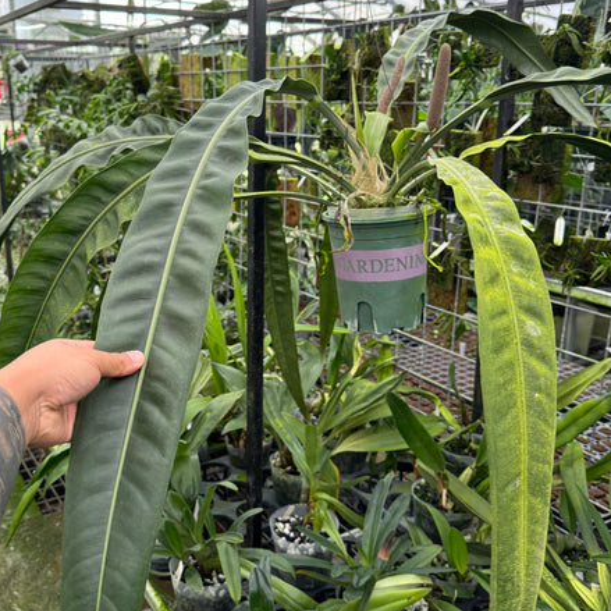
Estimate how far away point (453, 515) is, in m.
1.312
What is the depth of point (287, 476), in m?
1.450
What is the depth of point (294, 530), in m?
1.293
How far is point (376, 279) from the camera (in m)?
0.919
